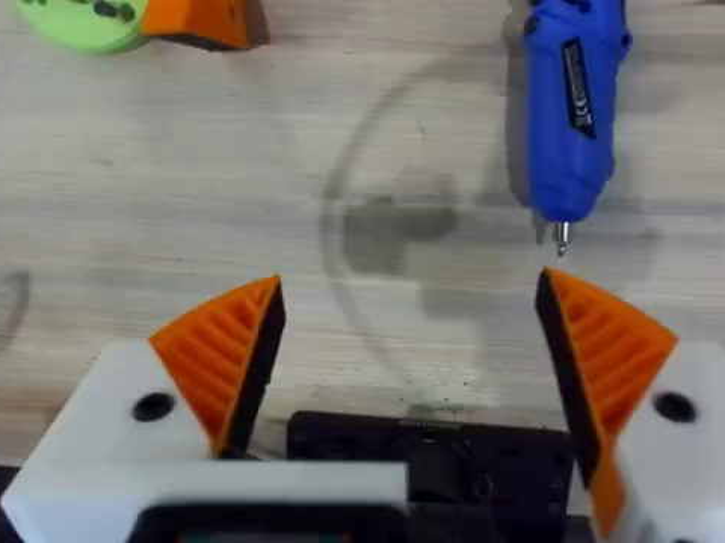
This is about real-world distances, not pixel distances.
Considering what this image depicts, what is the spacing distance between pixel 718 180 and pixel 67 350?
447 mm

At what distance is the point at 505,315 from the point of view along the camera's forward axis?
361mm

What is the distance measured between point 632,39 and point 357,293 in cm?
21.8

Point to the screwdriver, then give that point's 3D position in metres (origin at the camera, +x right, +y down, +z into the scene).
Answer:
(574, 98), at (0.109, -0.089, 0.277)

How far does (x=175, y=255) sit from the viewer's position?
376 millimetres

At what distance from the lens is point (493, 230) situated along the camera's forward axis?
13.61 inches

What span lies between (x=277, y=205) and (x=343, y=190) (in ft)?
0.145

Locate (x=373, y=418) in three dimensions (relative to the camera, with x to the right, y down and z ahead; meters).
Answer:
(0.008, 0.103, 0.389)

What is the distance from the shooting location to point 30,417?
1.406 ft

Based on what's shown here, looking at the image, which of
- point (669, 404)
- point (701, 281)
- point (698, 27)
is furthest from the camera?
point (701, 281)

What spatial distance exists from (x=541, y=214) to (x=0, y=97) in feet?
1.120

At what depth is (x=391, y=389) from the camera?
15.20 inches

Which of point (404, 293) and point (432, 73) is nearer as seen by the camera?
point (432, 73)

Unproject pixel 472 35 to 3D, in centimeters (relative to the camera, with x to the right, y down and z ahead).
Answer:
(6.4, -13.8, 31.6)

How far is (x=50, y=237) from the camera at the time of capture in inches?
15.09

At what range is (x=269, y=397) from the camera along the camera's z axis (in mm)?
400

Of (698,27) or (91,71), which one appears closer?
(698,27)

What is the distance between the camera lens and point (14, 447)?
43.9 cm
